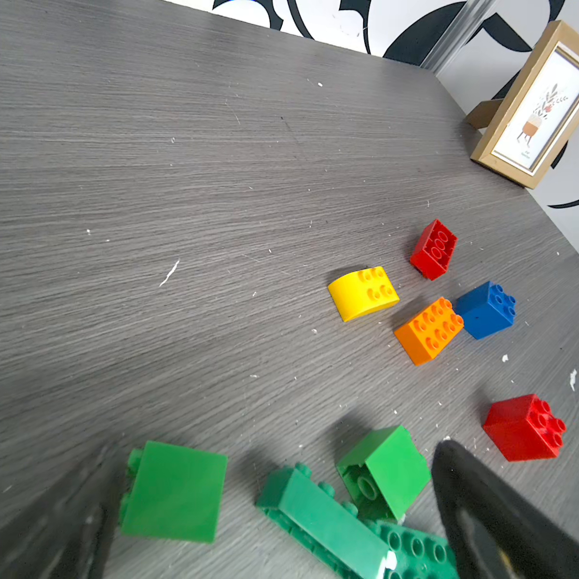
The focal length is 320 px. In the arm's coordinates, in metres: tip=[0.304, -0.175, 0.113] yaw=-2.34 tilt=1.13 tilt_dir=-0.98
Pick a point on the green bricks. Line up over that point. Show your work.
Green bricks: pixel (174, 490)
Spot straight below the gripper: (212, 482)
Offset right in the image ≈ -0.016 m
Offset up in the image ≈ -0.003 m
Image right, in the arm's axes = (cos(yaw), sin(yaw)) = (cos(-2.34), sin(-2.34)) = (-0.696, -0.718)
Image up, in the arm's axes = (-sin(yaw), cos(yaw)) = (0.718, -0.696)
Move = offset right × image right + offset up × image up = -0.016 × (-0.696, -0.718) + (-0.003) × (0.718, -0.696) = (0.009, 0.014) m
New position = tip + move = (0.304, -0.175) + (0.009, 0.014) = (0.313, -0.161) m
Length of the move = √(0.009² + 0.014²) = 0.017 m
Lined up already (within 0.02 m)? 0.017 < 0.02, so yes
